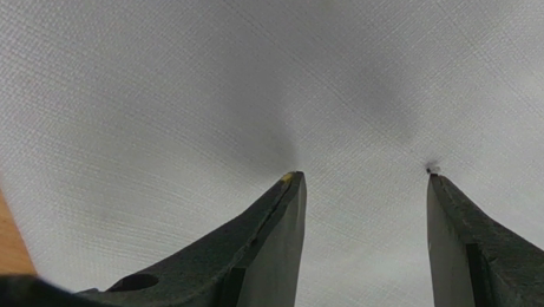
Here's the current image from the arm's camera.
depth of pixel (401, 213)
~177 millimeters
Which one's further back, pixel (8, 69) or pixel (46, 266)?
Pixel (46, 266)
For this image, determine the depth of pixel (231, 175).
~157 millimeters
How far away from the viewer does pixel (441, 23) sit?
~134 millimeters
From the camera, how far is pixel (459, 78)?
~146 millimeters
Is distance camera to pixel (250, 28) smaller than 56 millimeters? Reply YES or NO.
NO
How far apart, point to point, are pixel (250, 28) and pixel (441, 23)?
~52 millimeters
